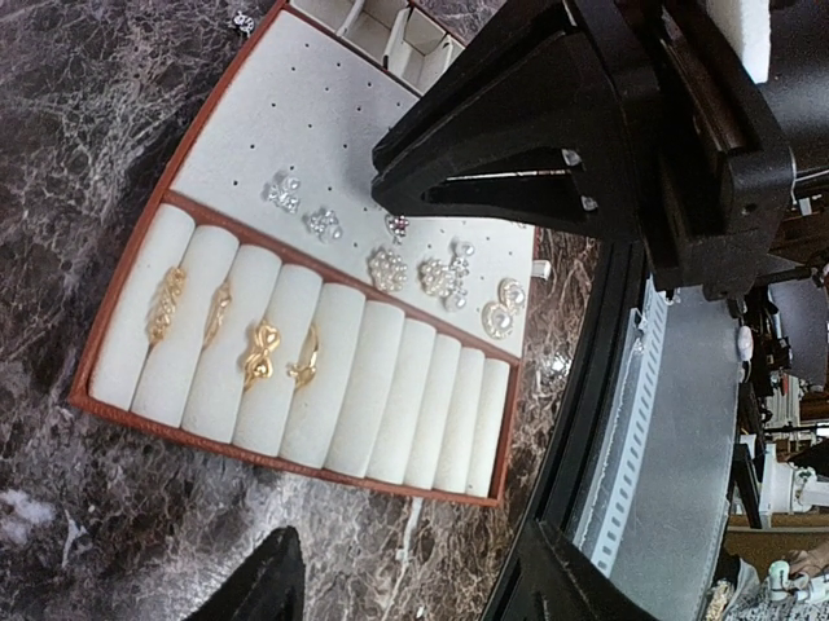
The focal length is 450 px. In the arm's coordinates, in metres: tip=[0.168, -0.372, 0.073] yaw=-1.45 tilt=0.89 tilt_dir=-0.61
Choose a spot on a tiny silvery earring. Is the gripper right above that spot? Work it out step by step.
Tiny silvery earring: pixel (324, 223)
Where the gripper would land: (414, 547)
Offset right in the image ≈ -0.003 m
Offset up in the image ≈ 0.089 m
Image right, in the arm's axes = (cos(yaw), sin(yaw)) = (cos(-1.45), sin(-1.45)) = (0.121, -0.993)
Image up, in the arm's axes = (-sin(yaw), cos(yaw)) = (0.993, 0.121)
Move = offset right · image right + offset up · image up = -0.003 · (0.121, -0.993) + 0.089 · (0.993, 0.121) = (0.088, 0.014) m
Target = tip + move = (0.168, -0.372) + (0.088, 0.014) = (0.256, -0.358) m
Length of the move = √(0.088² + 0.014²) = 0.089 m
Lined up (within 0.02 m)? 0.089 ≥ 0.02, so no
